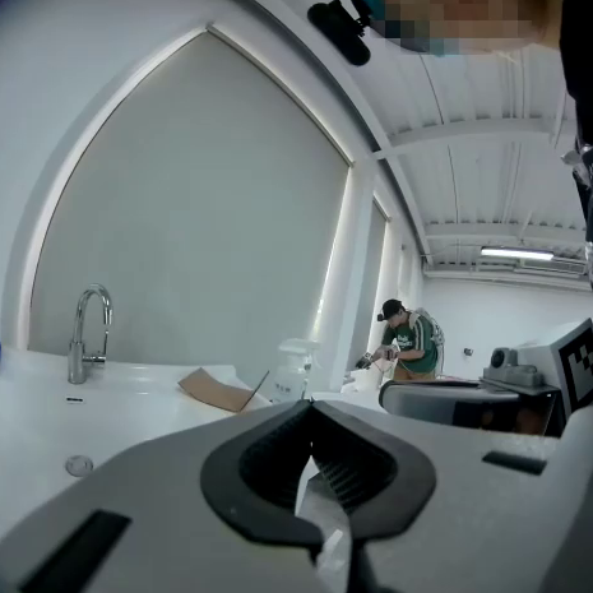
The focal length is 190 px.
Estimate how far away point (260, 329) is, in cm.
105.6
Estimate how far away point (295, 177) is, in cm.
110.2
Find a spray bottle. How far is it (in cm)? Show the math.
Position in the image: (291, 381)
Edge pixels: (277, 369), (309, 374)
Span in pixels = √((309 - 277)² + (374 - 369)²) = 32 px
Physical span ≈ 6.7 cm
Distance = focal length × physical span / span in pixels = 190 × 6.7 / 32 = 39.8 cm
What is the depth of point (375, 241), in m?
2.14
